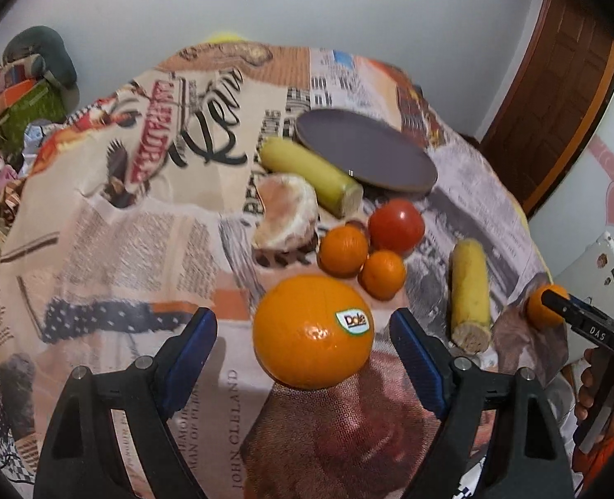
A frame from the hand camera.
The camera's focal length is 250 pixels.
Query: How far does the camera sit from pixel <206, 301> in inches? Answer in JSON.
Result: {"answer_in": 6.2}
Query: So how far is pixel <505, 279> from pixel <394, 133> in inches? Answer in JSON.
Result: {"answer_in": 10.4}
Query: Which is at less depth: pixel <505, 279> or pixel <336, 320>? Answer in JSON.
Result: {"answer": "pixel <336, 320>"}
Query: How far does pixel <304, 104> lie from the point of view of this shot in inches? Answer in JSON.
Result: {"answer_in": 14.7}
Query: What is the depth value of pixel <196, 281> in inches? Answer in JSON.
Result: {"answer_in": 6.4}
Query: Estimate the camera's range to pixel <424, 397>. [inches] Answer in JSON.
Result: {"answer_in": 2.7}
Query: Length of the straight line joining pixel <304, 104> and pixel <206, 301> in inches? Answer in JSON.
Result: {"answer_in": 14.0}
